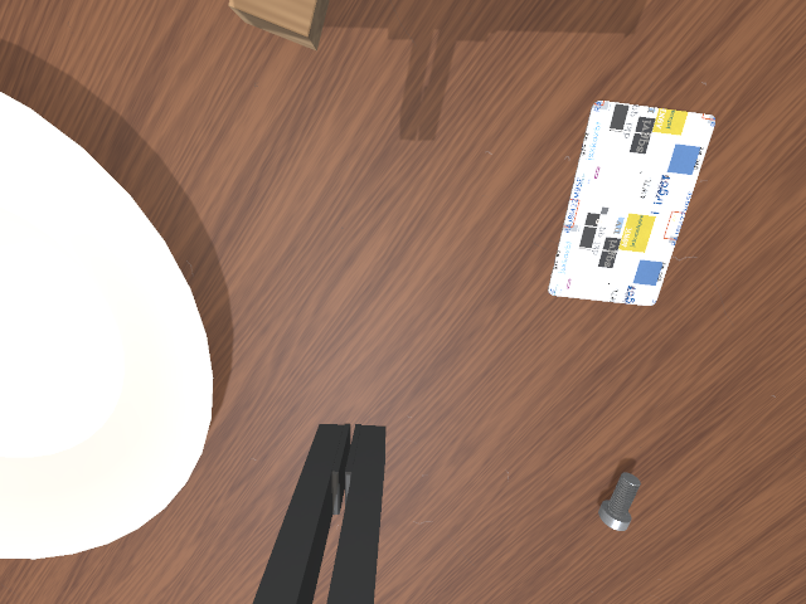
1. Estimate the camera's range to the bolt.
Looks like 21.2 cm.
2. Tell me how to nudge the arm so it's aiming right at the card.
Correction is 11.2 cm to the right and 4.6 cm up.
3. What planar nudge makes the fingers point straight at the bolt?
Approximately 13.0 cm to the right and 11.6 cm down.
4. How far from the tips of my gripper is the spot at pixel (126, 213)?
Estimated at 14.0 cm.
5. Tool tip moves 8 cm along its heading. Still short of the card afterwards?
Yes.
6. Before approaching the spot at pixel (423, 212), how far must I move horizontally and vertically to be lined up?
You'd go 1.9 cm to the right and 4.2 cm up.
7. Relative to my gripper, is the spot at pixel (127, 370) on the left or the right?
Going by the photo, left.
8. How much more must the gripper move forward for its fingers to be level with the spot at pixel (127, 370)?
It's 10.2 cm.
